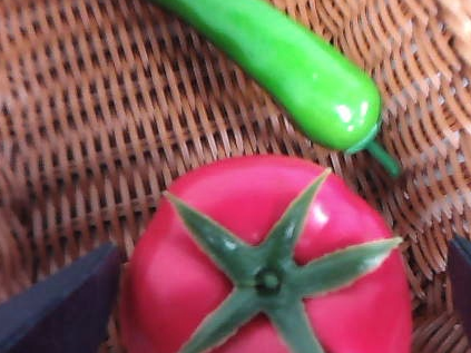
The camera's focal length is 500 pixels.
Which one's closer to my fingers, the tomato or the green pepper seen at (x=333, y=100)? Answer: tomato
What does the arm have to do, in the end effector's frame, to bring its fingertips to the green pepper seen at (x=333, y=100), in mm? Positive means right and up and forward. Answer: [15, 20, 61]
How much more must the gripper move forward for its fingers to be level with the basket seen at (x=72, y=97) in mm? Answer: 84
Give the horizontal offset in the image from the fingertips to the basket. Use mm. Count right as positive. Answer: -84
